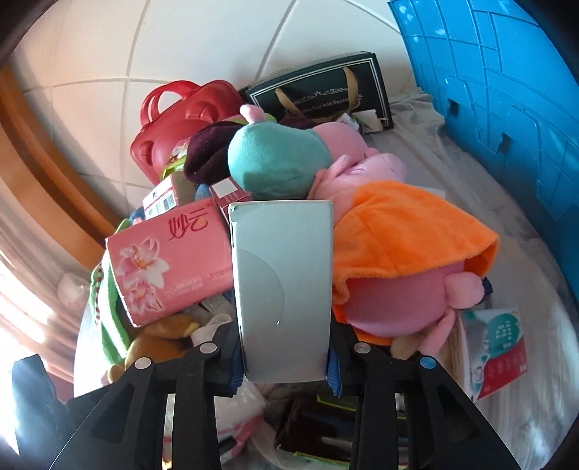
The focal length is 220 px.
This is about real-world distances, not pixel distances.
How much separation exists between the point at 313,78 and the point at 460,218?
0.387 meters

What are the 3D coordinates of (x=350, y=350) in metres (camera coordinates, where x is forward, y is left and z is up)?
(0.078, -0.025, -0.040)

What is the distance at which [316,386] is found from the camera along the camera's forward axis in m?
0.137

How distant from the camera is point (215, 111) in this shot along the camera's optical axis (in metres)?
0.371

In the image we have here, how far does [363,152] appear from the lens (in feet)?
0.760

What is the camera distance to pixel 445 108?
0.748 ft

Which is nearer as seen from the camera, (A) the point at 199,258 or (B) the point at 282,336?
(B) the point at 282,336

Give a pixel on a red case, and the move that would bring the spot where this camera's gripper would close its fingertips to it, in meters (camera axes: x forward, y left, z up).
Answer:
(170, 119), offset (0.246, 0.245, 0.307)

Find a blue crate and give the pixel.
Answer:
[499, 101]

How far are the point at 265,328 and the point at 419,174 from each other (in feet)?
1.062

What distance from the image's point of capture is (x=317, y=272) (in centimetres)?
8.1

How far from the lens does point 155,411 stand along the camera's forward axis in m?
0.049

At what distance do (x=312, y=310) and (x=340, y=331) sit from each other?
0.76 inches

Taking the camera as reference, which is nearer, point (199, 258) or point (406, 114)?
point (199, 258)

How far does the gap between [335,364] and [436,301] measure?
71 millimetres

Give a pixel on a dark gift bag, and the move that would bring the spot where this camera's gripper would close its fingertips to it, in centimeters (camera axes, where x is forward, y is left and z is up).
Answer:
[326, 87], offset (22.0, -7.9, 34.7)

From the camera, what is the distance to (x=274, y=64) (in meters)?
0.472

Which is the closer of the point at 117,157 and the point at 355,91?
the point at 355,91

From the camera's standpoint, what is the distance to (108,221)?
716 millimetres

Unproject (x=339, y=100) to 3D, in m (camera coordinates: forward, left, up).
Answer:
(0.368, -0.109, 0.292)
